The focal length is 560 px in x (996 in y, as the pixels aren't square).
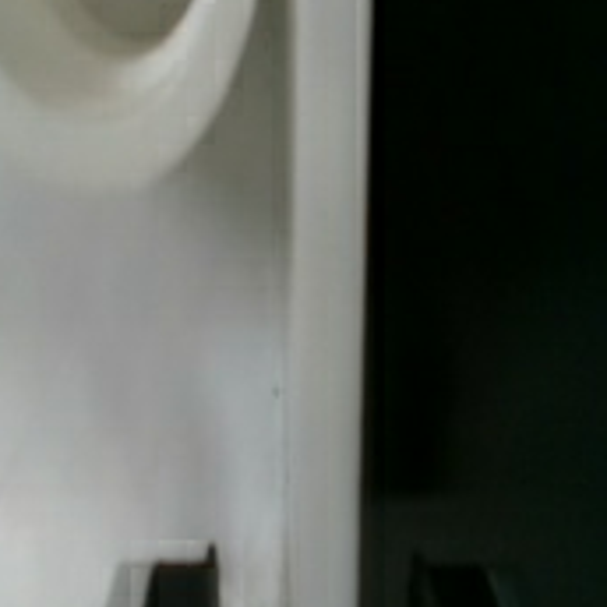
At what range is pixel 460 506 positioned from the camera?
0.317 ft

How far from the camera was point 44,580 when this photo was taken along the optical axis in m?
0.092

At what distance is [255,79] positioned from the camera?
0.079m

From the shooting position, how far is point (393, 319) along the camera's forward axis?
89 mm

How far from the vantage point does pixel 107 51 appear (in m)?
0.073

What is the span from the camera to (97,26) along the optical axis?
0.075m

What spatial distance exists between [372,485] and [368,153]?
0.032 metres

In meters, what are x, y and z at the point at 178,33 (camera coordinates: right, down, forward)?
(-0.017, -0.021, 0.075)

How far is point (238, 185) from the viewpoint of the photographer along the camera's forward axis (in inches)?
3.19

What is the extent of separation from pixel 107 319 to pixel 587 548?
84mm

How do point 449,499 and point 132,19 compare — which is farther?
point 449,499

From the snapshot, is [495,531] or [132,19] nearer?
[132,19]

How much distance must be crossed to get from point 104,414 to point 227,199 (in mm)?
28

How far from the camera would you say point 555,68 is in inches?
3.31

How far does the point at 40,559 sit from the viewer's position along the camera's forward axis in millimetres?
91

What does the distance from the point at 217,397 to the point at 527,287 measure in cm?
5.0

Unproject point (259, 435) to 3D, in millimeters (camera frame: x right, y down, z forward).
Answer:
(-7, 12, 89)

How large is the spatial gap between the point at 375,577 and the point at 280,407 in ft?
0.085

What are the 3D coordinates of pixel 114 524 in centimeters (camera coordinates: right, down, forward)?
(-3.1, 2.1, 9.1)
